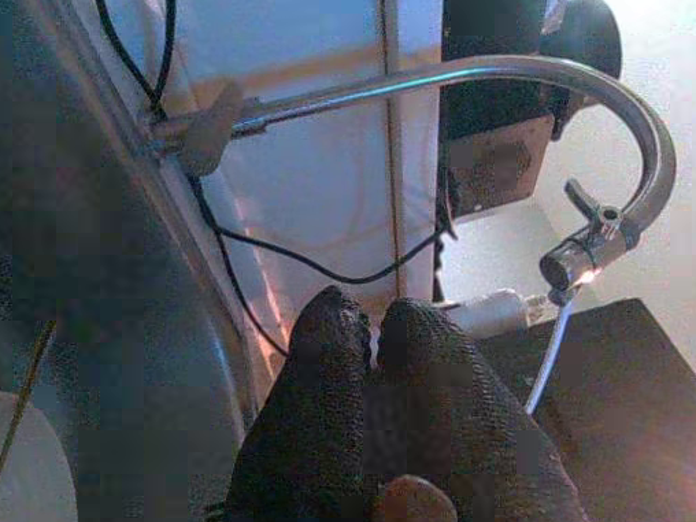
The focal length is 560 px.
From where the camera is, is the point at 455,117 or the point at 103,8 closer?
the point at 103,8

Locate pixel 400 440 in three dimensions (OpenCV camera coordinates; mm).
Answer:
(6, 22, 66)

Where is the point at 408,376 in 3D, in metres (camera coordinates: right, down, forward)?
(0.008, 0.015, 0.073)

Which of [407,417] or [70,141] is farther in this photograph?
[70,141]

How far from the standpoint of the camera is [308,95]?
39.4 centimetres

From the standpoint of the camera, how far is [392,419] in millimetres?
69

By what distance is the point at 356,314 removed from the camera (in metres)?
0.084

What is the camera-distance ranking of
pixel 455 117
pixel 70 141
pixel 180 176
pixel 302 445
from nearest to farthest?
pixel 302 445 → pixel 70 141 → pixel 180 176 → pixel 455 117

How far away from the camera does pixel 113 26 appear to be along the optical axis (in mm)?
348

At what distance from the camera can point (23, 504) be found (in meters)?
0.362

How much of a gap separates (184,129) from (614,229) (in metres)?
0.283

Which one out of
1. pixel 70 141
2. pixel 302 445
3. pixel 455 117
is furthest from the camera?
pixel 455 117

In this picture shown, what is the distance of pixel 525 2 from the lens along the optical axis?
0.532 metres

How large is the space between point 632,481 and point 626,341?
14.4 centimetres

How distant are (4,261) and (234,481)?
0.390 m

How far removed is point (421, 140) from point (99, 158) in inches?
11.24

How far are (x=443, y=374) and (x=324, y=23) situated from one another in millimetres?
391

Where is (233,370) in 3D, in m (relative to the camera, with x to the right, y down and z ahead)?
(-0.108, 0.104, 0.513)

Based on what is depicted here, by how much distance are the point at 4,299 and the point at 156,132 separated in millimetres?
164

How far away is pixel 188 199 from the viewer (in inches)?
18.01

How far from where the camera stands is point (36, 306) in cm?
40.6

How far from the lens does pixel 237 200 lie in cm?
54.7

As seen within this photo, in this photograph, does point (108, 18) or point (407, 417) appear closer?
point (407, 417)
